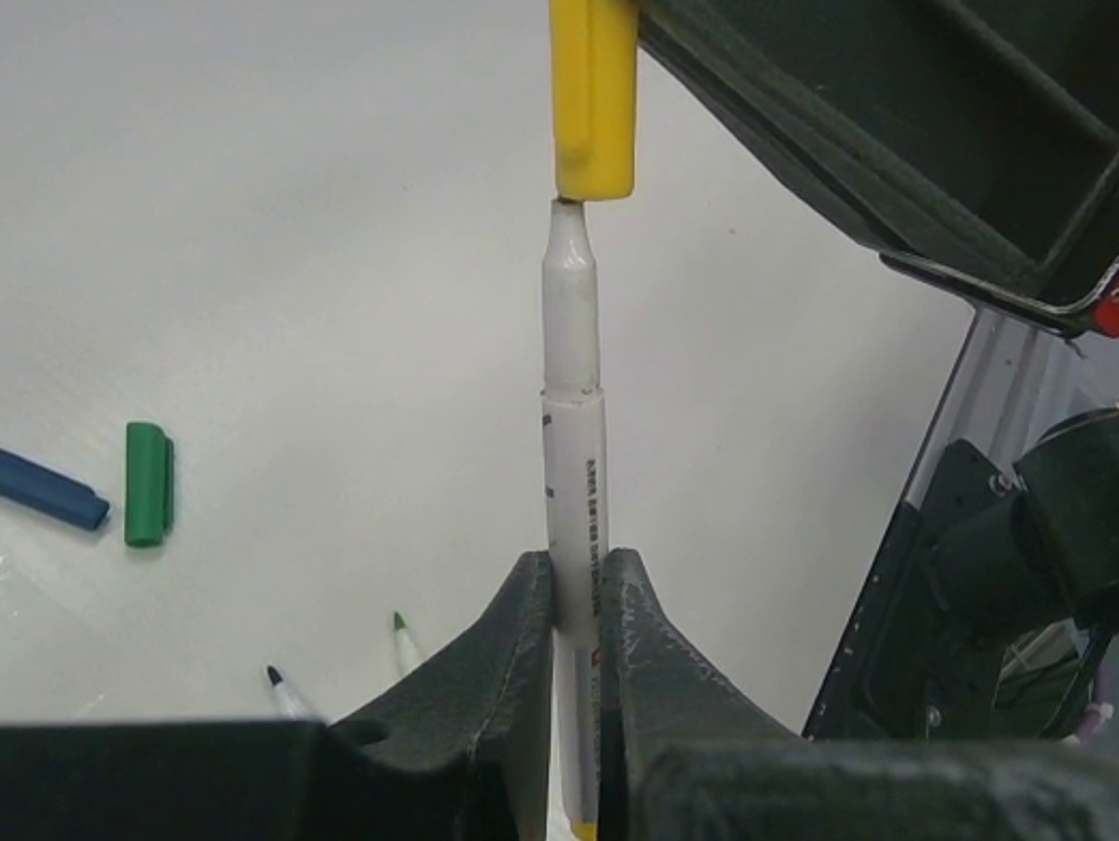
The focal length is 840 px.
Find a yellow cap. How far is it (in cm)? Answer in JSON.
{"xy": [590, 18], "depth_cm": 10.1}
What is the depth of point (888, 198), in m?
0.115
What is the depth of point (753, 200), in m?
0.532
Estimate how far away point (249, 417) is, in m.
0.307
